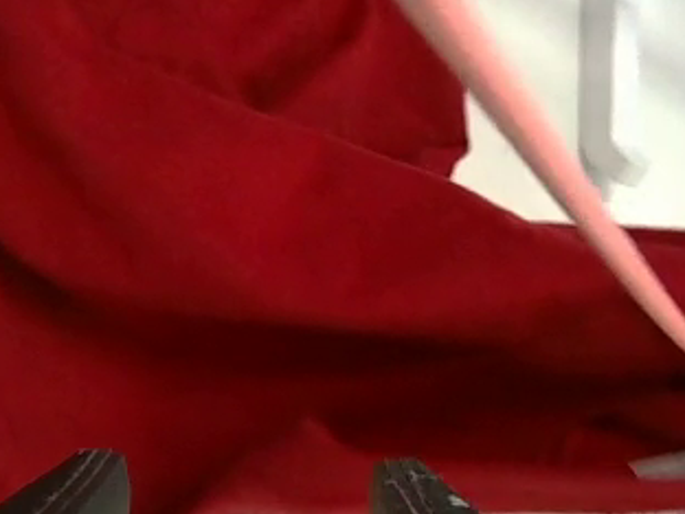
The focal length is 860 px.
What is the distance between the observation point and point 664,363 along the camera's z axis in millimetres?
217

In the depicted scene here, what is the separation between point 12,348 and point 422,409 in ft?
0.398

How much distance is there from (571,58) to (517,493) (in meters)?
0.353

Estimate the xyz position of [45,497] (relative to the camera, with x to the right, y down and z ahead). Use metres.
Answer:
(-0.040, 0.032, 0.109)

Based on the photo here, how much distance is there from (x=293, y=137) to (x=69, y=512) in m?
0.151

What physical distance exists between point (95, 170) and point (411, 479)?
0.446ft

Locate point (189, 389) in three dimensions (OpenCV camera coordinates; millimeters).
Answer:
(-49, 43, 273)

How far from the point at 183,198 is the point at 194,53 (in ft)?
0.275

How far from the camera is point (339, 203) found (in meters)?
0.236

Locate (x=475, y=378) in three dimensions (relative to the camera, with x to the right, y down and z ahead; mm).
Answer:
(37, 34, 239)

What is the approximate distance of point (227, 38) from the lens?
1.004 ft

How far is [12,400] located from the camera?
0.795 ft

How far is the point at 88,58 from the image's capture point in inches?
9.18

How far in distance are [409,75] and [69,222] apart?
0.590ft

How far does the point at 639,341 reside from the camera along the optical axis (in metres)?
0.216

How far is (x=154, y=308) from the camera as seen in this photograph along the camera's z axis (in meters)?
0.241

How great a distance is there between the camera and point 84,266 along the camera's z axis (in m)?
0.229

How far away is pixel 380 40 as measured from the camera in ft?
1.153
